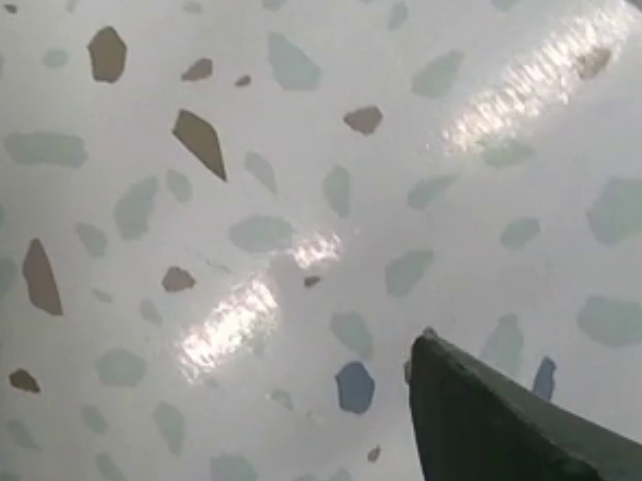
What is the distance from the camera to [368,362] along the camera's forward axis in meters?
0.265

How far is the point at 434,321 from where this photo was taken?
0.261m

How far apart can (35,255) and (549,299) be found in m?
0.167

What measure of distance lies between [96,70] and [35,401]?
0.382ft

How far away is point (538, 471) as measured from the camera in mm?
96

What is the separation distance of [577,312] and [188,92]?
0.136 meters

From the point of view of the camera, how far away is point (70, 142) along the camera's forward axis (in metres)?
0.282

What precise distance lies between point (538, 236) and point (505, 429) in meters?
0.156

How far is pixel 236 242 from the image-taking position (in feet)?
0.891

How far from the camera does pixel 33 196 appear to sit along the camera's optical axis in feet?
0.935

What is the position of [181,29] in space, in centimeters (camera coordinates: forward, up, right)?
(27.3, 6.9, -4.6)

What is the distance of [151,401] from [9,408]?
0.178 feet

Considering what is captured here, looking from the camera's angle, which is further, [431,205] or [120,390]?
[120,390]

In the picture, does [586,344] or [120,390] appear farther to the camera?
[120,390]

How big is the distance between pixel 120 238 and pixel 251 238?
0.045 m

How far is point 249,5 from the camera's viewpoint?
0.882 feet

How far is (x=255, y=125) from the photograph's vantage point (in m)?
0.270

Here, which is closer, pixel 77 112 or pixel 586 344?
pixel 586 344

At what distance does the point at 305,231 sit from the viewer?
0.877 ft

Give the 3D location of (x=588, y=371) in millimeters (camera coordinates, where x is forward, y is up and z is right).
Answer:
(253, -37, 75)

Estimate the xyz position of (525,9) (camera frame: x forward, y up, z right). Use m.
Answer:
(0.253, 0.067, 0.059)
